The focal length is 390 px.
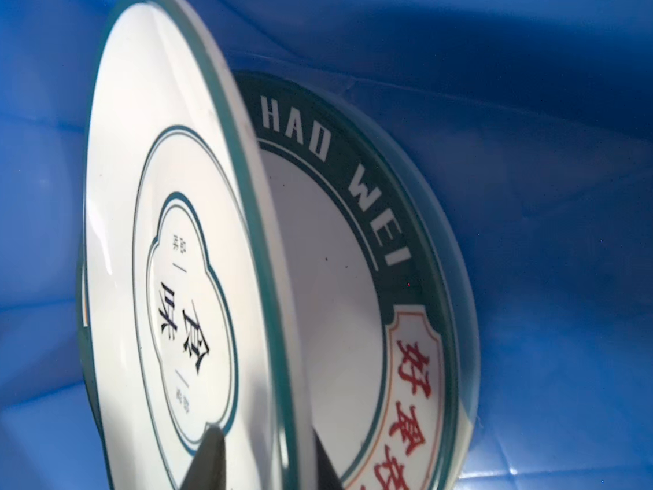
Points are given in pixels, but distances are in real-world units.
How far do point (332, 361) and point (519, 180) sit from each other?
86 mm

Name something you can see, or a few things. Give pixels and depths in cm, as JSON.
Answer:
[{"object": "teal lettered-rim plate", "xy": [375, 223], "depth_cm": 13.1}]

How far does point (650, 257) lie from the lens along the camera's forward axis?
0.127 metres

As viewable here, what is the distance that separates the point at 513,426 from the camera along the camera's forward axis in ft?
0.473

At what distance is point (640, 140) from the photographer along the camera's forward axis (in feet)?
0.413

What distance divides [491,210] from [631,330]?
0.048 m

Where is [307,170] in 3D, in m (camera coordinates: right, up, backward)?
(-0.008, 0.026, -0.144)

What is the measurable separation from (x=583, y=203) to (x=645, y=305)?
0.030 metres

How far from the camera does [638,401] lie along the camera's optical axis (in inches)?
5.13

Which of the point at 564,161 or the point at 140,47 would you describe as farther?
the point at 564,161

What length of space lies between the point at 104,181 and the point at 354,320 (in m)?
0.121

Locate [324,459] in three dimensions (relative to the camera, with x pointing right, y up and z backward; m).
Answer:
(-0.001, -0.040, -0.082)

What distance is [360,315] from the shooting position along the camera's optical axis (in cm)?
14.1

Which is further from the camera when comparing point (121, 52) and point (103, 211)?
point (103, 211)

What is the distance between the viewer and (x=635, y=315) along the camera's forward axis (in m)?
0.129

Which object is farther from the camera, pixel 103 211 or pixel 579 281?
pixel 103 211

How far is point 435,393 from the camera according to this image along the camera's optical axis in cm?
12.2

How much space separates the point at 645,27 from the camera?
0.072 meters
